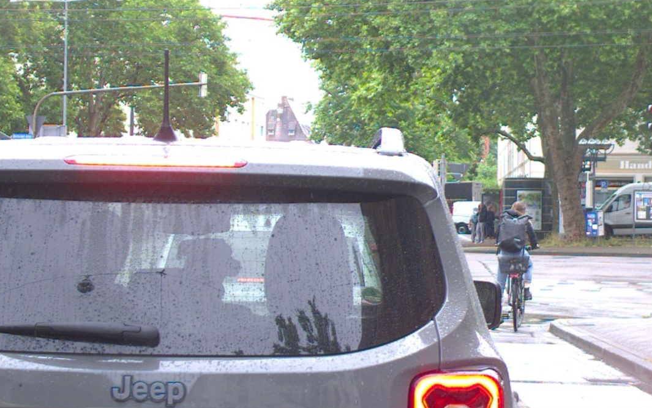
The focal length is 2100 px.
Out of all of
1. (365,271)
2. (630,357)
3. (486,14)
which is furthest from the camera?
(486,14)

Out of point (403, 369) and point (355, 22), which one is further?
point (355, 22)

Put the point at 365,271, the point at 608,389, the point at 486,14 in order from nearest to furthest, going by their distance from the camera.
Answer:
the point at 365,271 < the point at 608,389 < the point at 486,14

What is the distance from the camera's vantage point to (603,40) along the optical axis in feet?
243

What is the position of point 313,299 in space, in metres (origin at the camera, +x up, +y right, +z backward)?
(-0.20, -0.03, -4.45)

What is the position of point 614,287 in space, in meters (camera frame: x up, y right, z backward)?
(-1.50, 5.20, -37.68)

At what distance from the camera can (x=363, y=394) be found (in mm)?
4374

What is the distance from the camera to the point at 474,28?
7044 cm

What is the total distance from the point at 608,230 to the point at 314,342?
2846 inches

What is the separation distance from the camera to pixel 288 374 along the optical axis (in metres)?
4.39

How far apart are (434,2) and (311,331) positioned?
223 feet

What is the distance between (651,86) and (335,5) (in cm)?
1243

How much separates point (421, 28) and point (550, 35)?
28.1 ft

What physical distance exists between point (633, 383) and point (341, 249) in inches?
584

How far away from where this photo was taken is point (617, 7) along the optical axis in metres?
70.3

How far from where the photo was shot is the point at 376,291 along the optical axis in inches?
177

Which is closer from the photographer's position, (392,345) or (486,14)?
(392,345)

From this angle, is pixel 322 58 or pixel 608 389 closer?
pixel 608 389

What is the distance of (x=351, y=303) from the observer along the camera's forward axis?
4.39 m

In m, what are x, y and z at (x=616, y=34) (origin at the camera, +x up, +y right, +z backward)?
(6.07, 10.49, -75.51)

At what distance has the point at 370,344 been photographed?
444 centimetres

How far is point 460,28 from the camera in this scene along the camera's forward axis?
70.6 metres

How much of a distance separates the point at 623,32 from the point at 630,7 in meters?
0.91
